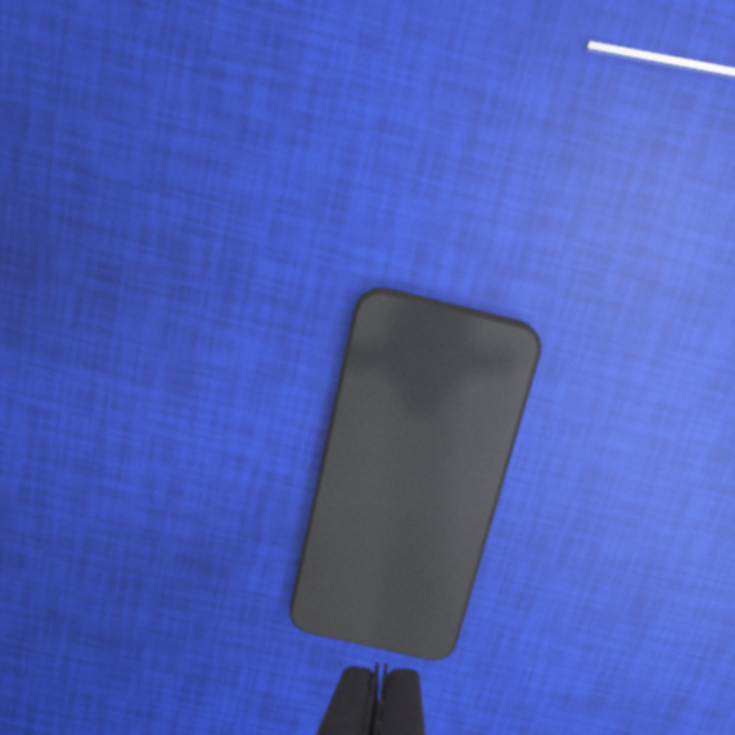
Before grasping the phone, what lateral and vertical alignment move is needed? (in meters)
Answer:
The offset is 0.000 m right and 0.006 m up.
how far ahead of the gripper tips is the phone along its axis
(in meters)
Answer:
0.110 m from the fingertips.
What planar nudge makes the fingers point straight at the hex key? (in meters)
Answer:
It needs 0.096 m right and 0.148 m up.
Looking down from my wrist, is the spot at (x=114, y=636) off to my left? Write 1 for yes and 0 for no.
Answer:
1
